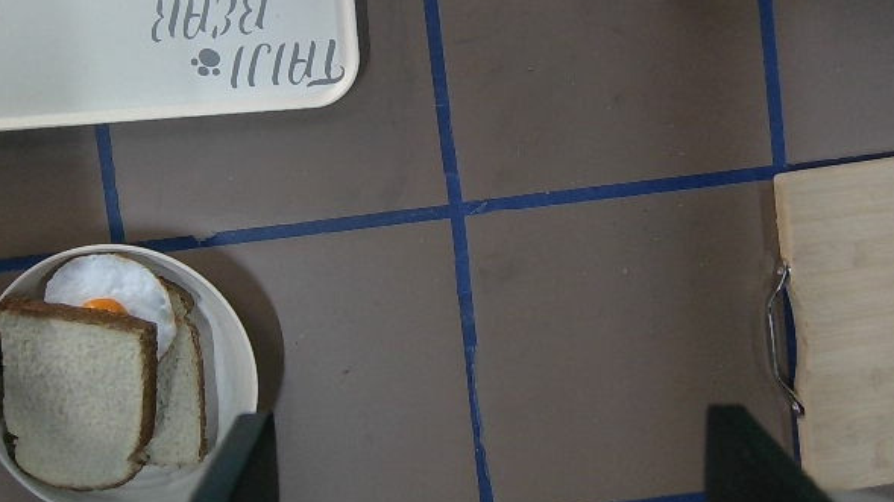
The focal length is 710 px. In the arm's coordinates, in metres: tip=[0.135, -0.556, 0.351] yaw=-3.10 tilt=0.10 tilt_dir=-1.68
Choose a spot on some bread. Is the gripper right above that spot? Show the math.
Bread: at (78, 366)
Going straight down, the gripper lands at: (445, 245)
Error right in the image: about -0.250 m
Error up in the image: about -0.071 m
Image right, in the arm's axes = (cos(yaw), sin(yaw)) = (cos(-3.10), sin(-3.10)) = (-0.999, -0.042)
Image up, in the arm's axes = (-sin(yaw), cos(yaw)) = (0.042, -0.999)
Move = error right * image right + error up * image up = -0.250 * (-0.999, -0.042) + (-0.071) * (0.042, -0.999) = (0.247, 0.081) m
New position = tip + move = (0.135, -0.556) + (0.247, 0.081) = (0.382, -0.475) m
Length of the move = sqrt(0.247^2 + 0.081^2) = 0.260 m
Lined up (within 0.02 m)? 0.260 >= 0.02, so no
